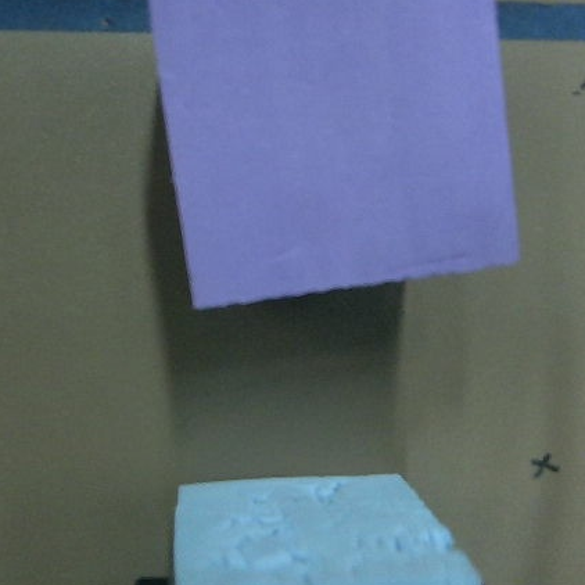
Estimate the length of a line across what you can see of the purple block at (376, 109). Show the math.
Real size: about 6.0 cm
Edge pixels: (166, 137), (503, 93)
Size in pixels = sqrt((503 - 166)^2 + (137 - 93)^2) = 340 px
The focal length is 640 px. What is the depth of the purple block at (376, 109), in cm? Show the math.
Depth = focal length * real size / size in pixels = 640 * 6.0 / 340 = 11.3 cm
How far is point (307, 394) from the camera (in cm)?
17.6
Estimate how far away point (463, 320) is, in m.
0.18
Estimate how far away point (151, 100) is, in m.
0.17
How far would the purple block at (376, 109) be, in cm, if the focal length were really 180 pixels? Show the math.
Depth = focal length * real size / size in pixels = 180 * 6.0 / 340 = 3.2 cm
